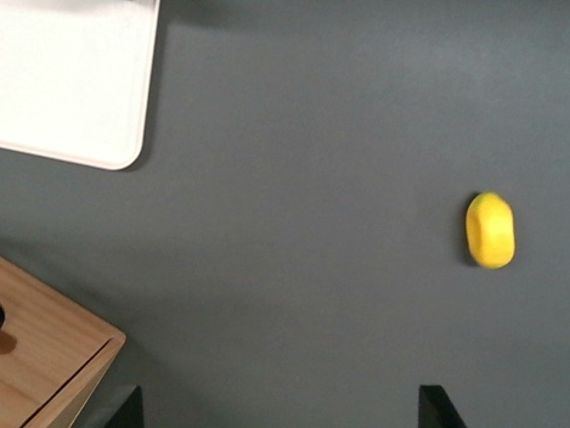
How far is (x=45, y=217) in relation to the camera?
1.856 ft

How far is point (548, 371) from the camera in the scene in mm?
573

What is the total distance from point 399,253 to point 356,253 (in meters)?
0.05

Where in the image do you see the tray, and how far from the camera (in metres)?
(18, 75), 0.531 metres

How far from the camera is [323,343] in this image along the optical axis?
0.58m

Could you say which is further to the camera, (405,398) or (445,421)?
(405,398)

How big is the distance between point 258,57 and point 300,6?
0.227ft

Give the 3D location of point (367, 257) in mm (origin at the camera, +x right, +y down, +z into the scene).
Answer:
(99, 52, 555)

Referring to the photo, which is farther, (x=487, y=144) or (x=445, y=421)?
(x=487, y=144)

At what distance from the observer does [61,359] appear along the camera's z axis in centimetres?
48.5

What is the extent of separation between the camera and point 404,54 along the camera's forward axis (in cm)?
50.8

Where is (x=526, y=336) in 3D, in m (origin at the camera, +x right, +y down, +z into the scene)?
(0.303, 0.153, 0.565)

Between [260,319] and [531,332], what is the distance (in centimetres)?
33.9

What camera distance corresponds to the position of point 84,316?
22.43 inches

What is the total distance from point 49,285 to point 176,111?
269 millimetres

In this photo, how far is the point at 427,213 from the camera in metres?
0.54

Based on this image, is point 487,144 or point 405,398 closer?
point 487,144

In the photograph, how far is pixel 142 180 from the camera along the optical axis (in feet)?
1.80
